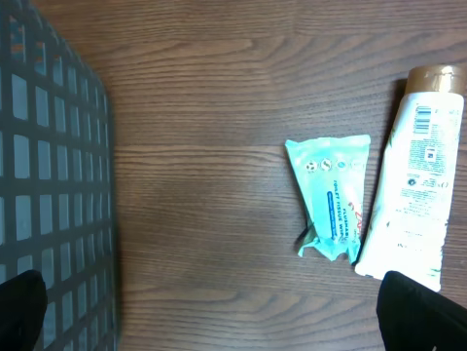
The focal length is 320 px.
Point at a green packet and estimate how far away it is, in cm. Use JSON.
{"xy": [327, 159], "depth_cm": 31.5}
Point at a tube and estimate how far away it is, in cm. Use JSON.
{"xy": [403, 249], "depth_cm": 30.6}
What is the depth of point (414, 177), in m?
0.300
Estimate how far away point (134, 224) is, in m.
0.374
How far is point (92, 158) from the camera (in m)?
0.305
